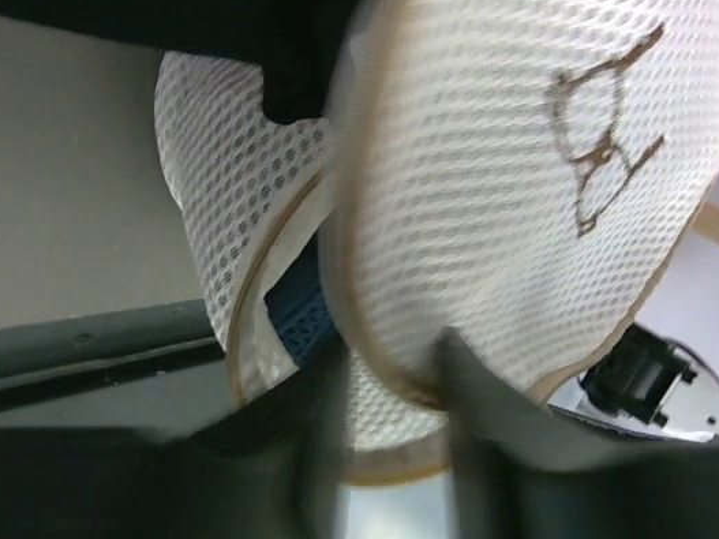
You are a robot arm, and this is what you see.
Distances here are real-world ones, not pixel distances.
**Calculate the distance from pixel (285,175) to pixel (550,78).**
63 mm.

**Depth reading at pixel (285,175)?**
123 mm.

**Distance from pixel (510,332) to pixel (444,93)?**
68 mm.

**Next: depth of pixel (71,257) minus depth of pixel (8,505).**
183 mm.

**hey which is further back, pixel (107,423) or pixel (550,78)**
Pixel (107,423).

